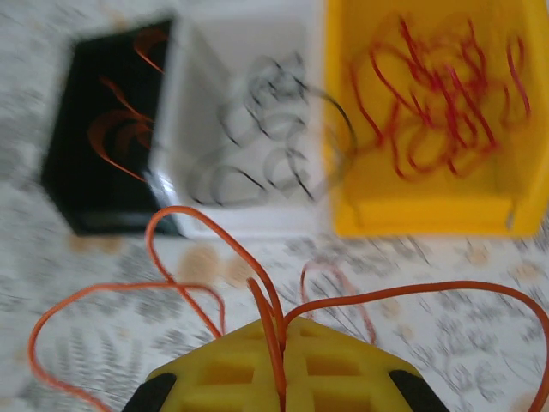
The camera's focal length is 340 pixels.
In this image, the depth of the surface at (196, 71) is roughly 27.5 centimeters.
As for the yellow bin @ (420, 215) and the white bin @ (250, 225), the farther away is the white bin.
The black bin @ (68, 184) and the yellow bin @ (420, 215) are 28.9 centimeters apart.
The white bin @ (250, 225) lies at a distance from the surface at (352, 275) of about 8.6 centimeters.
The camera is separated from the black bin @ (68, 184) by 29.4 centimeters.
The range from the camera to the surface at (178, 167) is 24.8 centimeters.
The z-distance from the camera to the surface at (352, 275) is 25.0 centimeters.
